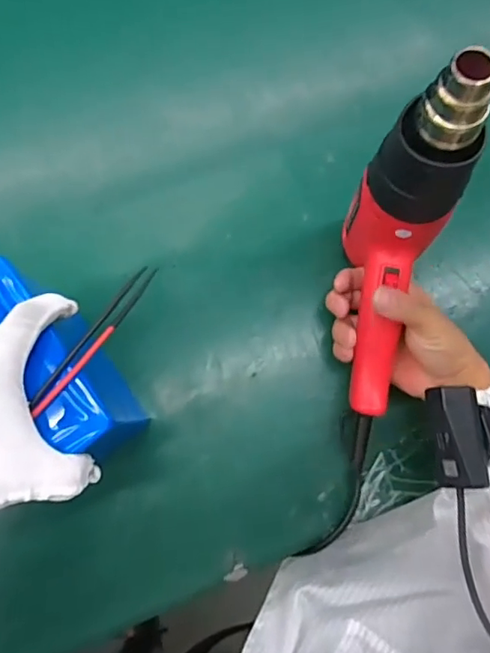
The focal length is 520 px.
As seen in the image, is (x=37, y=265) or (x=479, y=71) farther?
(x=37, y=265)

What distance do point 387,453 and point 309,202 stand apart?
0.794 ft

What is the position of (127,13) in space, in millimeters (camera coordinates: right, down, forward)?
(-132, -355, 550)

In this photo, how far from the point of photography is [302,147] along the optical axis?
20.16 inches

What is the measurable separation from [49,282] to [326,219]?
0.871 ft

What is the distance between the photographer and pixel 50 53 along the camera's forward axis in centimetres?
53.8

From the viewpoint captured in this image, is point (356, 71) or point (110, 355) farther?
point (356, 71)

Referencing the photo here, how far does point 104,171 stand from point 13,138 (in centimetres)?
9.7

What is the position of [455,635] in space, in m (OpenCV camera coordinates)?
(0.176, 0.252, 0.466)

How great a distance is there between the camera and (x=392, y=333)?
0.418m

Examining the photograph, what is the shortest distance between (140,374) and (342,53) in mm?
400

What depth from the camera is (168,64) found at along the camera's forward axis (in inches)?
21.09

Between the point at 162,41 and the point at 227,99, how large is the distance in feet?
0.343

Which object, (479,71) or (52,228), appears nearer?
(479,71)

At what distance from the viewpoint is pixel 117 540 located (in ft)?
1.508

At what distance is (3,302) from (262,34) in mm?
404

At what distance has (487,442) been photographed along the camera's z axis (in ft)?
1.239

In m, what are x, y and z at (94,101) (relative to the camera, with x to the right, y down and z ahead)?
(-0.159, -0.241, 0.531)

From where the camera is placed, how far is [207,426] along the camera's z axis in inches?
18.73

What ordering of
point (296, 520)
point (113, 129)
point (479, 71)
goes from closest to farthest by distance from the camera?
1. point (479, 71)
2. point (296, 520)
3. point (113, 129)

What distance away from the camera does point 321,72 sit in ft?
1.738

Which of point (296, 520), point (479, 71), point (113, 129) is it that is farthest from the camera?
point (113, 129)

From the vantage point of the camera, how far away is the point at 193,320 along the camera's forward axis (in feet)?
1.595
